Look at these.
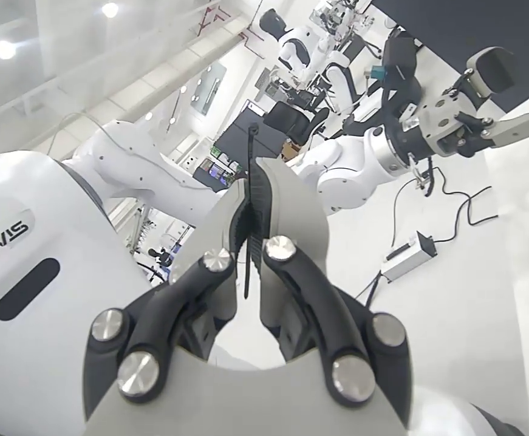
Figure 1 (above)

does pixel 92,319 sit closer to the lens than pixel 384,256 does Yes
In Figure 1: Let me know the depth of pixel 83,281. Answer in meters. 0.31
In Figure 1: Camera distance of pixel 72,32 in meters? 2.98
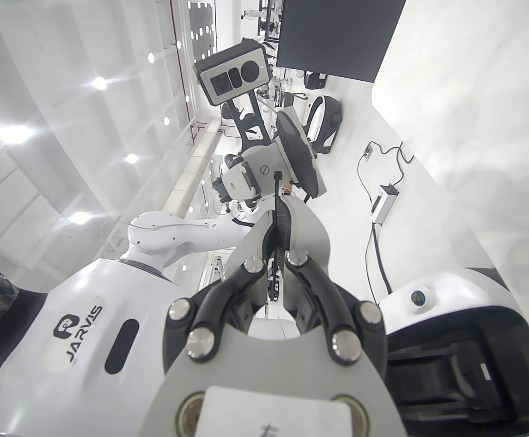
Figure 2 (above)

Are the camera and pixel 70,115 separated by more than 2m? Yes
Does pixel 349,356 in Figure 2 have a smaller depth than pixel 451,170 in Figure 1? Yes
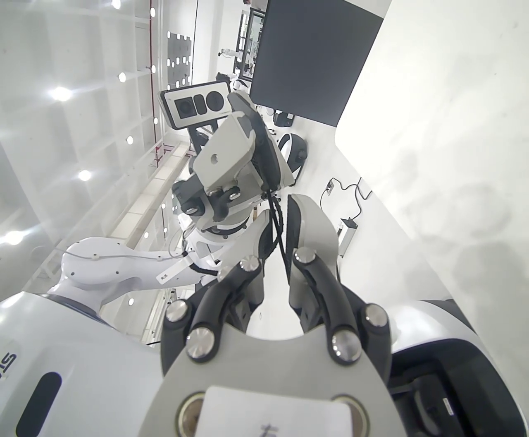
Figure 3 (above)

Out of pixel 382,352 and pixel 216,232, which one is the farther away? pixel 216,232
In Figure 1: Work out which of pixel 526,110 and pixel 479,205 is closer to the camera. pixel 526,110
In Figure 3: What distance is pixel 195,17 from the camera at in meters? 4.28
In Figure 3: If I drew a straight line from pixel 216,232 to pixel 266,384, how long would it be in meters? 0.18
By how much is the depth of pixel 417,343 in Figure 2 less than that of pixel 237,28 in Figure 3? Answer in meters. 3.74
